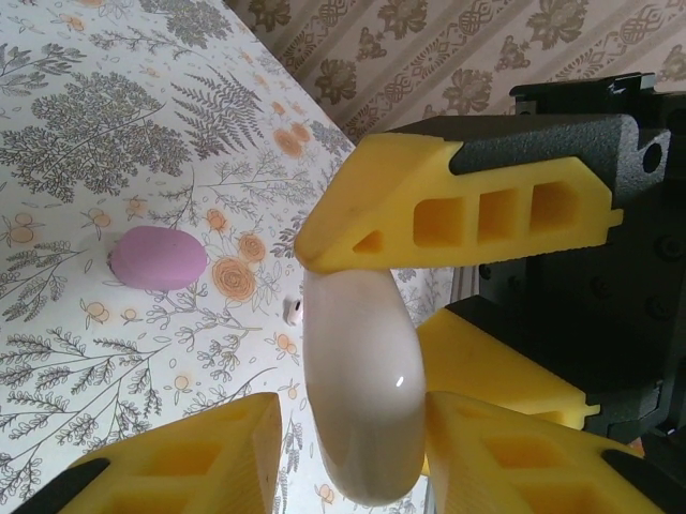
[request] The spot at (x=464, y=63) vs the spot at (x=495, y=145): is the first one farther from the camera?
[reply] Yes
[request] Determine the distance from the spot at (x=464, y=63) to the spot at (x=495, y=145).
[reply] I'd say 22.3 inches.
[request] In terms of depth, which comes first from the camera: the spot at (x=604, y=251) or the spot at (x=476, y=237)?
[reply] Pretty sure it's the spot at (x=476, y=237).
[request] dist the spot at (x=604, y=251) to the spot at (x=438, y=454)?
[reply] Just about 2.9 inches.
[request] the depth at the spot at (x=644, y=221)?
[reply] Its depth is about 3.7 inches.
